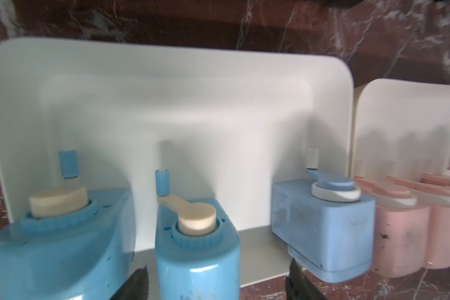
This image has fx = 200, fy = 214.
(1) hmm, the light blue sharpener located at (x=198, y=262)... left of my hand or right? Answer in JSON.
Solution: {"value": "left"}
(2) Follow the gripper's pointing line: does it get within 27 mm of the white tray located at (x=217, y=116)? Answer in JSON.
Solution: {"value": false}
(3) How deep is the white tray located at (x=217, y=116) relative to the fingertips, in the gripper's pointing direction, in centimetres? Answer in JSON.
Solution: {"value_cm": 12.6}
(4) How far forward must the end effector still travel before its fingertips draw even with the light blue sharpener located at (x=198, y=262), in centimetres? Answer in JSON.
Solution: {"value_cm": 1.4}
